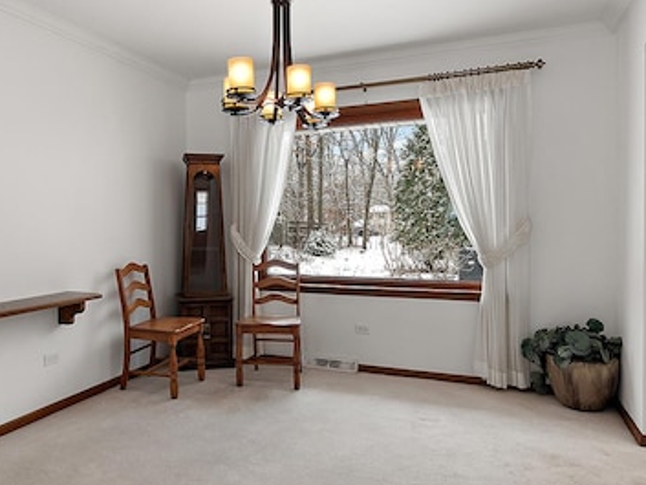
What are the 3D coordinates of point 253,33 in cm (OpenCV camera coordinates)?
(-53, -155, 414)

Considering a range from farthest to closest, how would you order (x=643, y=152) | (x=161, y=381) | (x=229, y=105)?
(x=161, y=381) → (x=643, y=152) → (x=229, y=105)

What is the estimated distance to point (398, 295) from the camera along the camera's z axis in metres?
4.86

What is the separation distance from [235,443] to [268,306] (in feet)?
6.63

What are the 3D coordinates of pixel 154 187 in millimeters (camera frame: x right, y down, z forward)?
(-1508, -490, 4904)

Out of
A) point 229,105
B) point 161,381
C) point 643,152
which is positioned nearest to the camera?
point 229,105

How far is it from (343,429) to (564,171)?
248 centimetres

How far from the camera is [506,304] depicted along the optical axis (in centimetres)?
450

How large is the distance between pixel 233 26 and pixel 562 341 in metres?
3.20

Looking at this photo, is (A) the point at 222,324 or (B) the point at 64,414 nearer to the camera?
(B) the point at 64,414

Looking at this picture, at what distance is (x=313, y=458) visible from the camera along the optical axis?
3.14m

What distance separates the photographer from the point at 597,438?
3578 millimetres

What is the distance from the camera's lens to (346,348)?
502cm

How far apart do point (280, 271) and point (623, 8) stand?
3.22 metres

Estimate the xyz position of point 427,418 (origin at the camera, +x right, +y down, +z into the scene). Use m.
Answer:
(0.66, 1.14, 3.84)

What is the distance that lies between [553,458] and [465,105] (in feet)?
8.41

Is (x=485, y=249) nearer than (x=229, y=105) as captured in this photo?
No

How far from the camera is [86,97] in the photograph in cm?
403

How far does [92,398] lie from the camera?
4.05m

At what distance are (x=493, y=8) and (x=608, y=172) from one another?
1446 mm

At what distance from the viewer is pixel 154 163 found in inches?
193

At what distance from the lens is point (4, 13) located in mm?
3282

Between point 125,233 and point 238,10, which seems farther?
point 125,233
